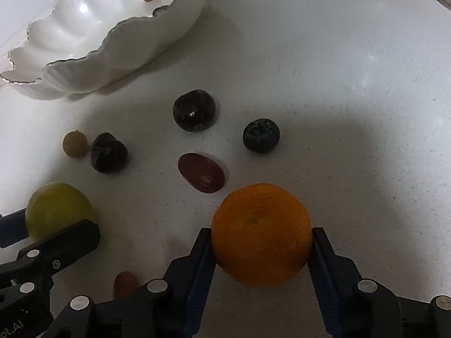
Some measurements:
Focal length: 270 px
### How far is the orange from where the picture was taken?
~9.9 centimeters

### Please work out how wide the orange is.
~4.1 centimeters

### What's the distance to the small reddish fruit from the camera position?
~12.2 centimeters

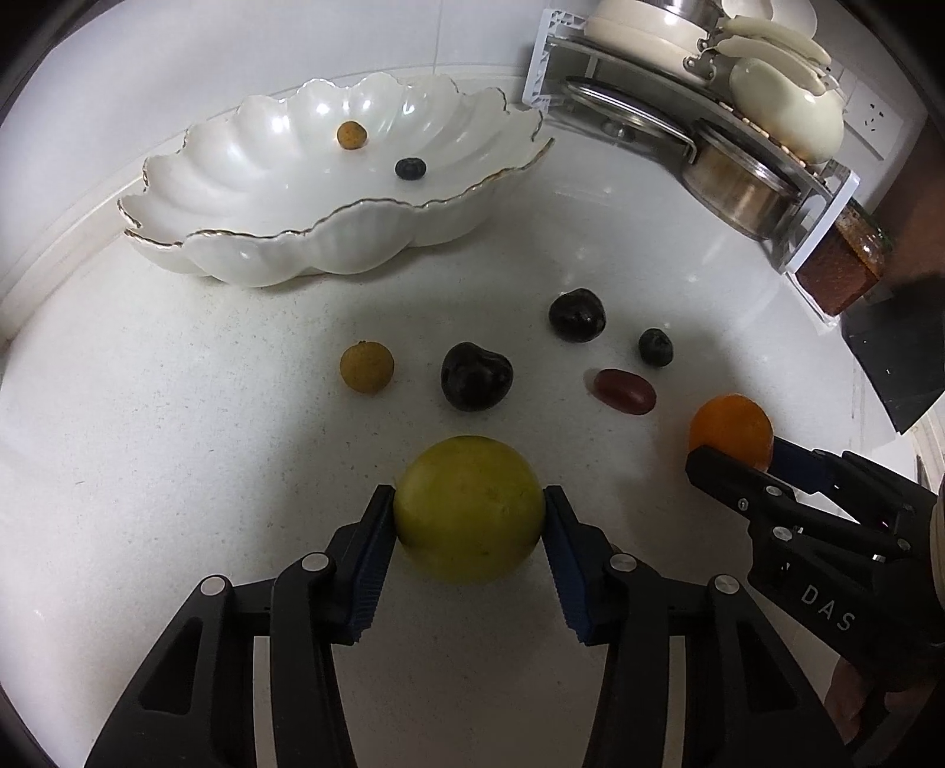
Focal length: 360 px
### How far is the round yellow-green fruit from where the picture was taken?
~9.0 centimeters

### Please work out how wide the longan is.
~2.3 centimeters

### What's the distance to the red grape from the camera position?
~15.8 centimeters

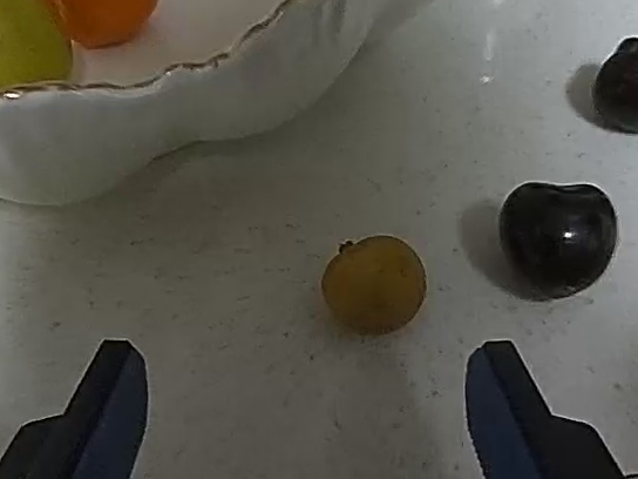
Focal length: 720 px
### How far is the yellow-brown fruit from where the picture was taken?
~15.6 centimeters

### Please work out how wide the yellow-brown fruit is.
~2.4 centimeters

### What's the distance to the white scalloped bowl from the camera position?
~16.8 centimeters

